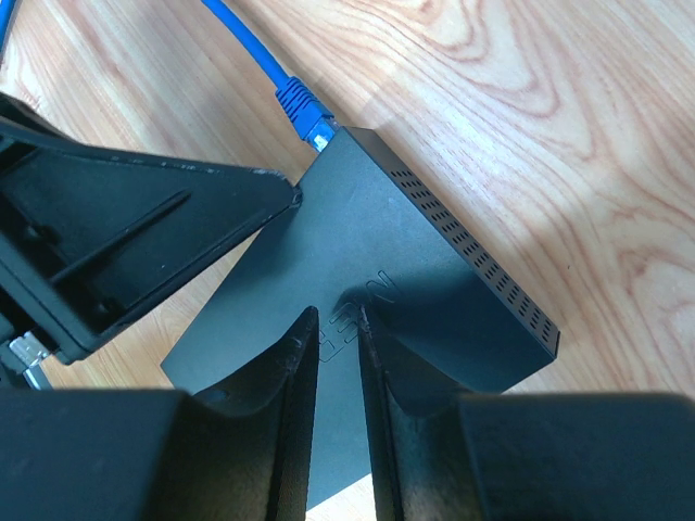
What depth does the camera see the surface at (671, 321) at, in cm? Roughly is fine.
13 centimetres
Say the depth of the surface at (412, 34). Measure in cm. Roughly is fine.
15 centimetres
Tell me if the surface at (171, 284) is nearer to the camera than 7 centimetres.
no
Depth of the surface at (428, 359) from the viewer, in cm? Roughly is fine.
14 centimetres
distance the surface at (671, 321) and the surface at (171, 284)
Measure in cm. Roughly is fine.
16 centimetres
